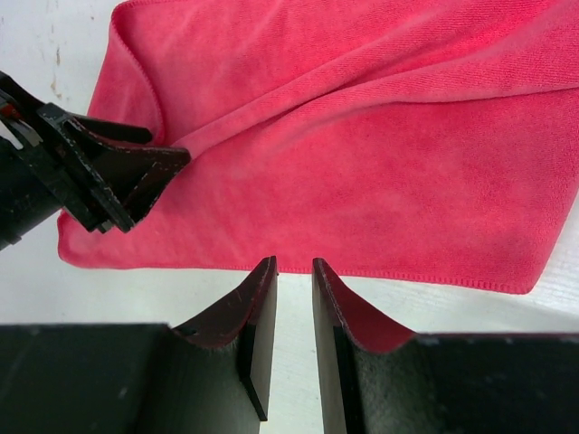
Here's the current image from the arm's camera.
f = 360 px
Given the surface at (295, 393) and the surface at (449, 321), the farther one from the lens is the surface at (295, 393).
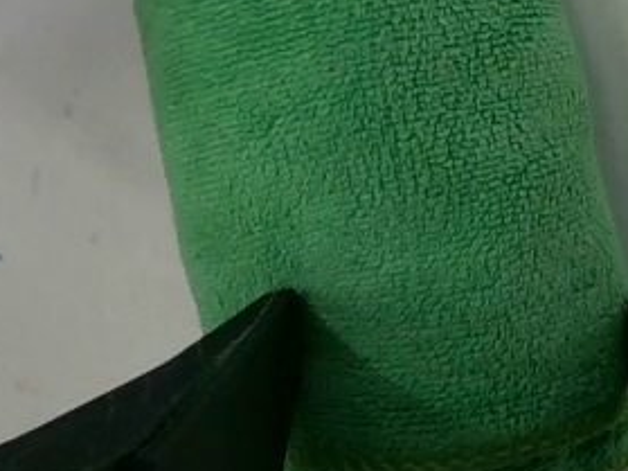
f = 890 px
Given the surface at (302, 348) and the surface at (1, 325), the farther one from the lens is the surface at (1, 325).
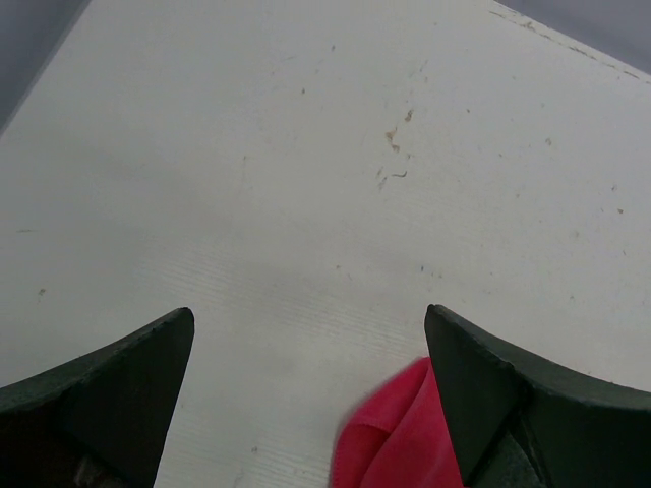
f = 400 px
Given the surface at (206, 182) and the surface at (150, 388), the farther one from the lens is the surface at (206, 182).
